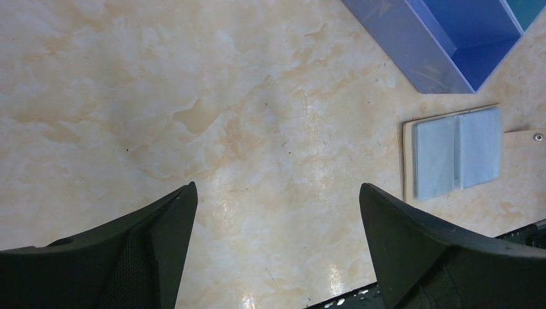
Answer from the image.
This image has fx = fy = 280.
> What is the distance between the camera and the surface at (214, 185)?
27.8 cm.
> What is the distance between the camera and the surface at (87, 213)?
25.0 cm.
> What is the distance between the camera and the surface at (252, 102)?
27.5 cm.
> What is the distance between the camera and the surface at (451, 242)?
7.3 cm.
> What is the distance between the camera and the surface at (231, 100)?
26.9 cm.
> What is the distance between the camera and the surface at (181, 43)?
24.9 cm.
> Give the depth of the surface at (89, 255) relative to the camera.
6.5 cm.
